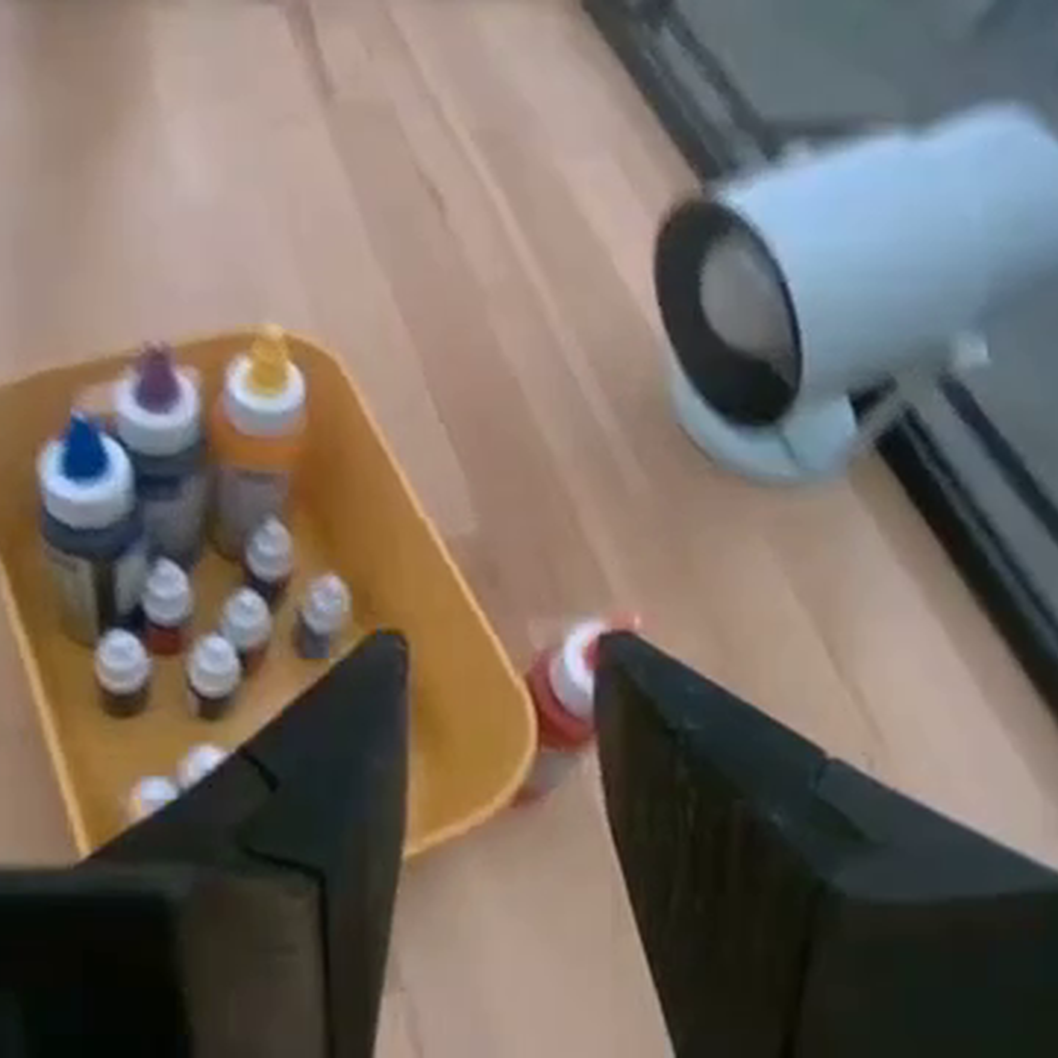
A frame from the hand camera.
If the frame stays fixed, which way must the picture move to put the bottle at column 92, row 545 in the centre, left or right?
Right.
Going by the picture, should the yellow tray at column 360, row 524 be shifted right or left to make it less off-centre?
Right.
